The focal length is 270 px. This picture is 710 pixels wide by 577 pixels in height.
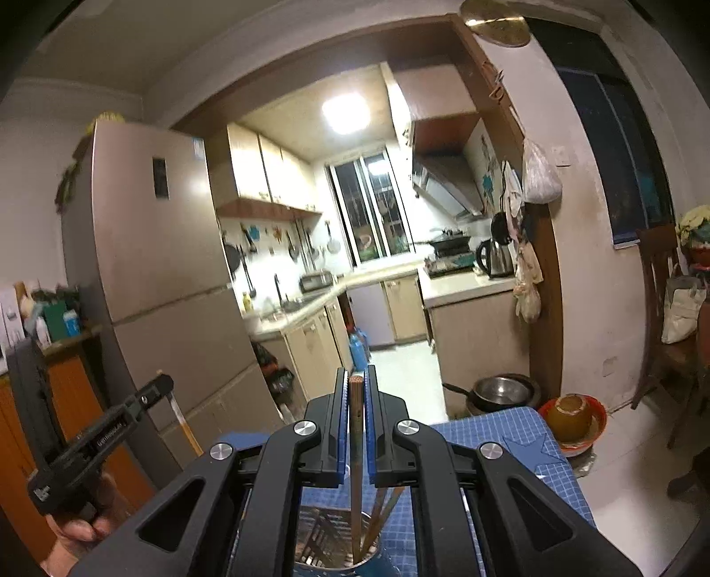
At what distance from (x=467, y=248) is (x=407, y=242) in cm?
147.8

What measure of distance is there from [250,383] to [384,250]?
2.57 meters

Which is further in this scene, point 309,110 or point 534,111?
point 309,110

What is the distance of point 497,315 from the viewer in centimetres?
122.1

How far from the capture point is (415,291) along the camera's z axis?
8.843 ft

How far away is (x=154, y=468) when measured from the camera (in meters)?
0.70

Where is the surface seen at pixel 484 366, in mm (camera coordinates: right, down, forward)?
(692, 341, 1307)

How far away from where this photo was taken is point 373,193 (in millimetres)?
3151

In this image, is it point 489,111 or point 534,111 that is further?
point 489,111

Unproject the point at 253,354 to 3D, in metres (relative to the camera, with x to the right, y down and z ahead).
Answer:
(-0.431, 0.224, 1.109)

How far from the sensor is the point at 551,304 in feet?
3.05

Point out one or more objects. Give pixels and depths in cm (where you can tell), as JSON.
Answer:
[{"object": "tall fridge", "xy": [150, 275], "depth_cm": 68.3}, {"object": "mat-covered table", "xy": [524, 435], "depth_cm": 37.4}, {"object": "orange bowl", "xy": [572, 417], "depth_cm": 73.4}, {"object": "utensil holder", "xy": [328, 543]}, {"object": "pot", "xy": [501, 391], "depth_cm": 118.2}]

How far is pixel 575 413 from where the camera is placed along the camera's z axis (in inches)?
28.90

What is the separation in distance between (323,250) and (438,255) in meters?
1.70

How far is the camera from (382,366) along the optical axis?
2542 millimetres

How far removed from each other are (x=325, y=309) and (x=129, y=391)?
1.68 meters

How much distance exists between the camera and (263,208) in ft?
6.89

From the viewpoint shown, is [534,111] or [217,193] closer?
[534,111]
